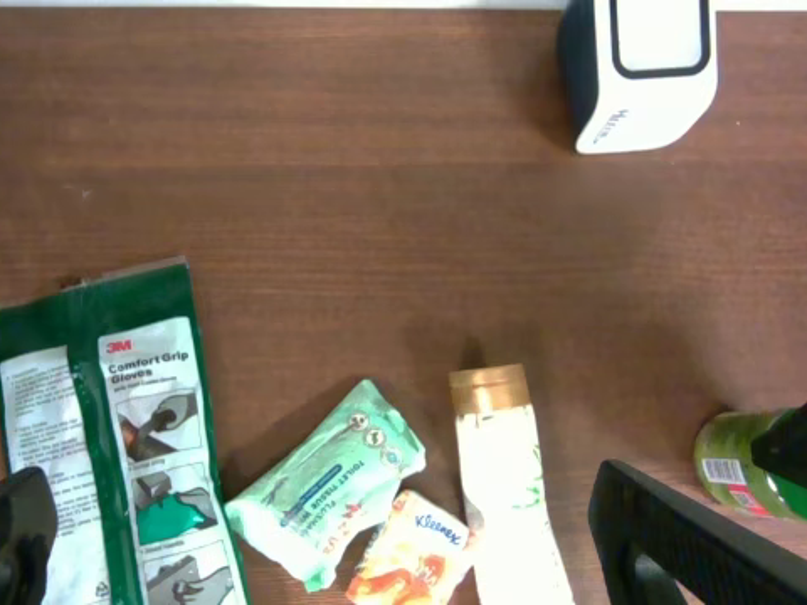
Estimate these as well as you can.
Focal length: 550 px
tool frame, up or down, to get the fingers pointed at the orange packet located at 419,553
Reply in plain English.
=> Move the gripper down.
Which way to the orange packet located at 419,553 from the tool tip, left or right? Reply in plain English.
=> Pretty sure it's right.
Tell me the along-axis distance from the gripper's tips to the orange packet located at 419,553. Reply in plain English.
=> Approximately 155 millimetres.
